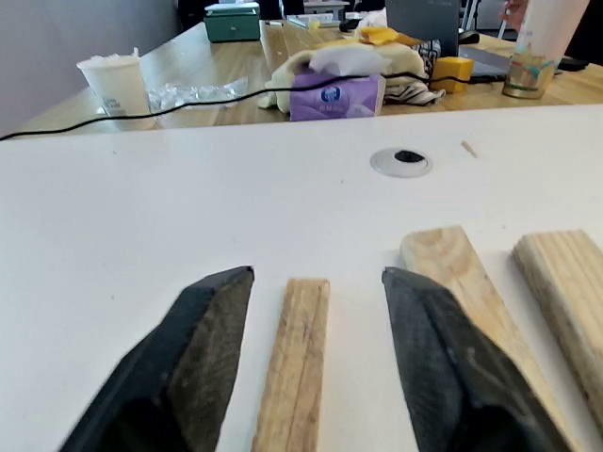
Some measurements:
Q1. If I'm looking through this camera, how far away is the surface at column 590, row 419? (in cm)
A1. about 12 cm

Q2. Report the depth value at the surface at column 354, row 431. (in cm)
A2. about 12 cm

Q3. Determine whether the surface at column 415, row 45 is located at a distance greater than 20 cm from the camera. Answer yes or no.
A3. yes

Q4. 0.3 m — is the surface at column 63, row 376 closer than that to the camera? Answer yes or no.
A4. yes

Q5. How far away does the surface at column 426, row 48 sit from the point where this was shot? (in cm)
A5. about 47 cm

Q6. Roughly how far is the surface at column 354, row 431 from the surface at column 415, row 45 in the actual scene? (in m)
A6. about 0.56 m

